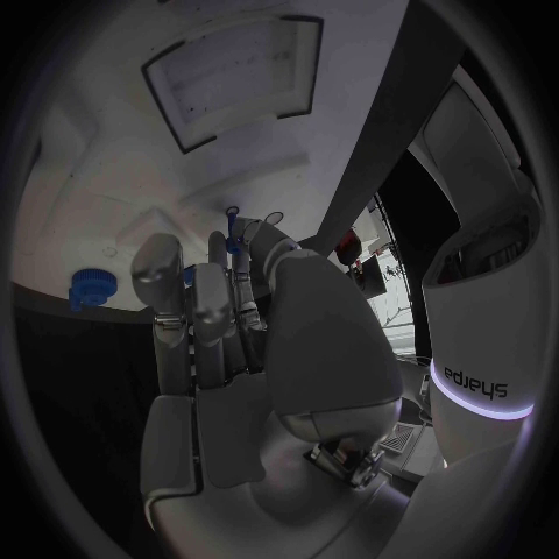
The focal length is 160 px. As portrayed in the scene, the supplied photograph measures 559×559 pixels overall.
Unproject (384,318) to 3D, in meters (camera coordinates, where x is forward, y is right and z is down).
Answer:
(2.953, 2.442, 0.714)

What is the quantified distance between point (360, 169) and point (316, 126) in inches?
3.61

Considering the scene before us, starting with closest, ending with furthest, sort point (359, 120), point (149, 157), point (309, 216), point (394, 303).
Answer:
point (149, 157), point (359, 120), point (309, 216), point (394, 303)

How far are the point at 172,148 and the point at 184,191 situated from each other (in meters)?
0.032

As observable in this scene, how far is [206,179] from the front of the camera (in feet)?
0.326

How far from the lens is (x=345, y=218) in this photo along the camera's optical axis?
0.259 m

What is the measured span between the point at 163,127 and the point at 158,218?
0.066 meters

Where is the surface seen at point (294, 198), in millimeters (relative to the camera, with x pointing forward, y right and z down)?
(151, 19, -65)

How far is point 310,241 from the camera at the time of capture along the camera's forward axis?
29.9 centimetres

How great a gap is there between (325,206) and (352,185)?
0.139ft

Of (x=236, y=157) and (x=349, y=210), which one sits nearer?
(x=236, y=157)

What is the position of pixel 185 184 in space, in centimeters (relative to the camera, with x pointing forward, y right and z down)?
(9.4, -6.4, -5.4)

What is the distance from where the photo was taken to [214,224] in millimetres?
139

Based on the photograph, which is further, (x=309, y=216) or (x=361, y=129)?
(x=309, y=216)

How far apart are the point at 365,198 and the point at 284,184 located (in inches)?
6.45

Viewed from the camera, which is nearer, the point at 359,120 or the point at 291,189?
the point at 359,120

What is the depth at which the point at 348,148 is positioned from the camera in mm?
113

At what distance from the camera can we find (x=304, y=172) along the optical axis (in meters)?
0.123

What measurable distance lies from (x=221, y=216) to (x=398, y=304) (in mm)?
3617

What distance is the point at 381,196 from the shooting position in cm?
101.1

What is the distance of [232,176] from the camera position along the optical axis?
4.15 inches

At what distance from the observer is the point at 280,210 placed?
0.159 m

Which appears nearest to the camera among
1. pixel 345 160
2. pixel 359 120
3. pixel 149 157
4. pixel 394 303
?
pixel 149 157
